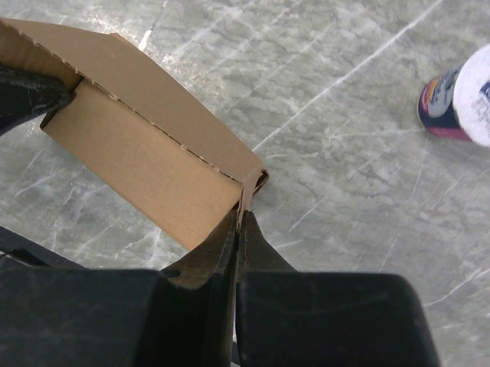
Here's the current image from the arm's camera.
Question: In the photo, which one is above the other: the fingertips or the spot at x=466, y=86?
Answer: The spot at x=466, y=86.

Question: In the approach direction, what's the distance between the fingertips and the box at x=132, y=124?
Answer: 42 millimeters.

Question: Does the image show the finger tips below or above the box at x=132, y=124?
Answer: Below.

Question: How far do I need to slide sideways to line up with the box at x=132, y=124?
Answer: Left: 57 millimeters.

